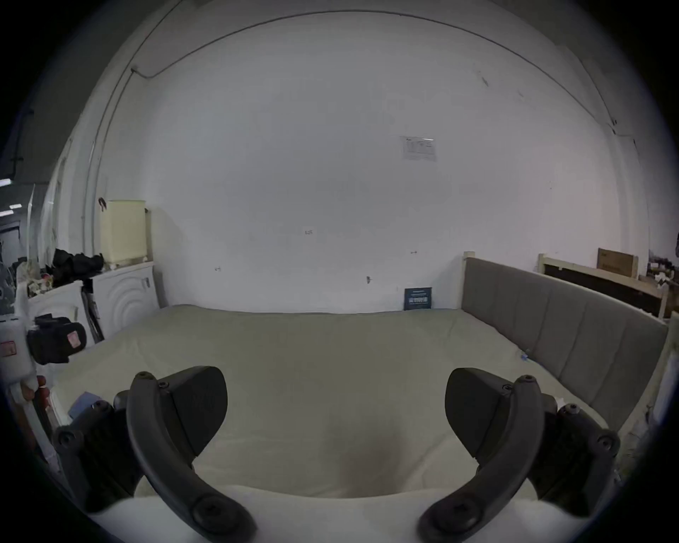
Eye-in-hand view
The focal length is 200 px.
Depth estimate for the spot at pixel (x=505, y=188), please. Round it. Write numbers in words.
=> Forty inches
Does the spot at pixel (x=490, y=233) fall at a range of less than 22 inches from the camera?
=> No
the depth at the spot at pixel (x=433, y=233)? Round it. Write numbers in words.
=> Forty-four inches
